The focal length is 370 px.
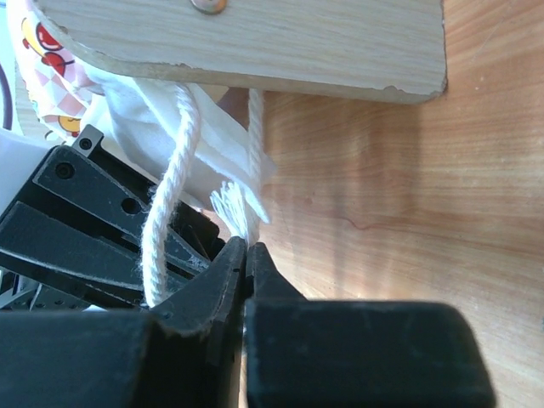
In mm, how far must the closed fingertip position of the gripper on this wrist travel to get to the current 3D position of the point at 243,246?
14

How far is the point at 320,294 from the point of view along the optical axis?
0.24 metres

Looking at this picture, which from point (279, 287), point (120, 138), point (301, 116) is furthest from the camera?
point (301, 116)

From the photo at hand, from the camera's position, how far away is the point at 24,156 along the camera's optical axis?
162 mm

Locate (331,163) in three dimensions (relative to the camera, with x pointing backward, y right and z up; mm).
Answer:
(-230, 37, 25)

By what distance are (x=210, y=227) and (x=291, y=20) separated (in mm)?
122

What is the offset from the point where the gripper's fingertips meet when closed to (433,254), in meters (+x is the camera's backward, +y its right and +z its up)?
(-0.007, 0.079, -0.004)

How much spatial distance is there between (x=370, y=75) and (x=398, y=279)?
0.10m

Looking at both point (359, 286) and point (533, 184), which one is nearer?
point (533, 184)

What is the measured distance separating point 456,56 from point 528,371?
116 mm

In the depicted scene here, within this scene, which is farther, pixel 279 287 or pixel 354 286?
pixel 354 286

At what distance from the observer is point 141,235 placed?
16.0 cm

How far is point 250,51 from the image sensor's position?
115 millimetres

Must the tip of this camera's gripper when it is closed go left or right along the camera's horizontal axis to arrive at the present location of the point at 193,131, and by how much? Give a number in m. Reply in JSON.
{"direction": "left", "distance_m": 0.019}

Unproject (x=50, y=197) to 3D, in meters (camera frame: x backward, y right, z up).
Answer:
(-0.161, -0.100, 0.003)

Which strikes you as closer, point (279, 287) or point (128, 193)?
point (279, 287)

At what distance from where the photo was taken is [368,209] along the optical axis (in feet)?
0.64

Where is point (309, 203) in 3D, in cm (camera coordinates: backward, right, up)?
(-25.6, 2.6, 0.0)

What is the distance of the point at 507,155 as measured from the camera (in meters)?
0.13

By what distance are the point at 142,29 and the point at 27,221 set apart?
10.3 centimetres

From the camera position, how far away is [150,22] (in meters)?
0.10

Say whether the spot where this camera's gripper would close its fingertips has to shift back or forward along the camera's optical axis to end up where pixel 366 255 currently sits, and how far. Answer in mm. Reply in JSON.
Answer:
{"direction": "forward", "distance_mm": 50}

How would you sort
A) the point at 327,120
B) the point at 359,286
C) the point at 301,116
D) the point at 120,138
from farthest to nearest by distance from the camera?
the point at 301,116, the point at 327,120, the point at 359,286, the point at 120,138

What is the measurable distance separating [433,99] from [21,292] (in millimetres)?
309

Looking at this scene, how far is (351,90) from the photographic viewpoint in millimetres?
133

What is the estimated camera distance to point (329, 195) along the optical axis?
9.13 inches
